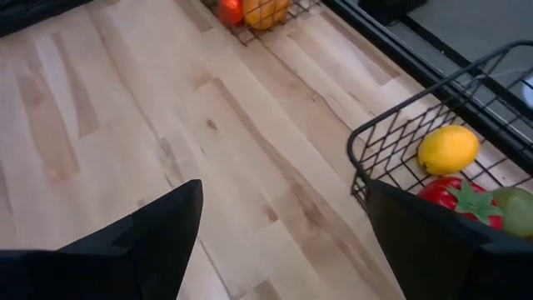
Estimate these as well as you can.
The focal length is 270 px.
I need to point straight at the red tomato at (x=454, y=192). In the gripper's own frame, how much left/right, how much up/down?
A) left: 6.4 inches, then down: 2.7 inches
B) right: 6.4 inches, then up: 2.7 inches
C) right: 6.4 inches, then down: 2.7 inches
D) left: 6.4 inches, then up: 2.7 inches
C

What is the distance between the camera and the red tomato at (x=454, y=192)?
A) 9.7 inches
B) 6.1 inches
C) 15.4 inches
A

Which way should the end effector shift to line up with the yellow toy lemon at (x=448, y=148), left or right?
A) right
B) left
A

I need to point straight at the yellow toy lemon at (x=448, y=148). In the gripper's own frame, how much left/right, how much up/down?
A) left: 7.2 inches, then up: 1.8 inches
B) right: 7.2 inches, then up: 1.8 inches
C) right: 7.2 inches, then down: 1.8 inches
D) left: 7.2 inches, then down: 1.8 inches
C

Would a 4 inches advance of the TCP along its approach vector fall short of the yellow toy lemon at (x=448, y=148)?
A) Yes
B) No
A

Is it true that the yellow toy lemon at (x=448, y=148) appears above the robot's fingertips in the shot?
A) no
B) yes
B

